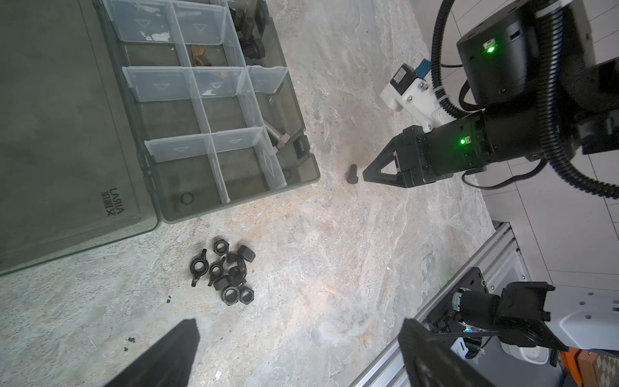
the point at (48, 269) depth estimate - 208 millimeters.
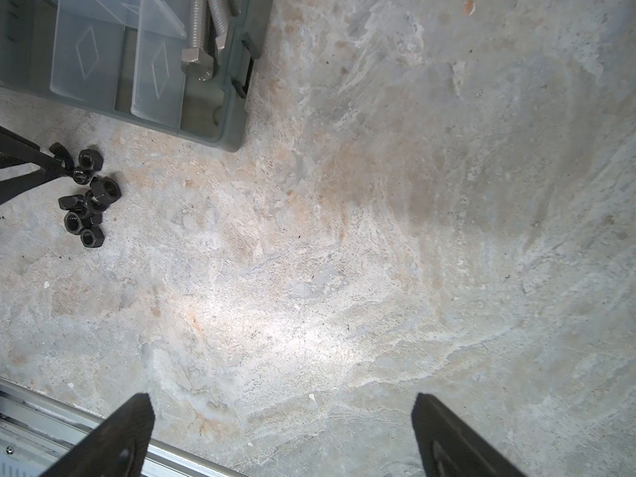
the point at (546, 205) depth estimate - 214 millimeters.
